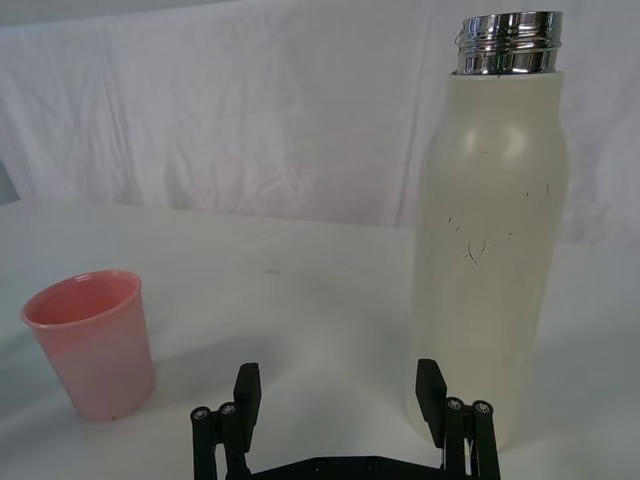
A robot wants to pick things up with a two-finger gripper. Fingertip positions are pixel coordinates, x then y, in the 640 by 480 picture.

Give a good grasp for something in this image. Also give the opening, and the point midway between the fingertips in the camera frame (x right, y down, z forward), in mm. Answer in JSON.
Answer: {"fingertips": [[16, 362], [165, 308]], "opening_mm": 90, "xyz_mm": [-151, 58, 261]}

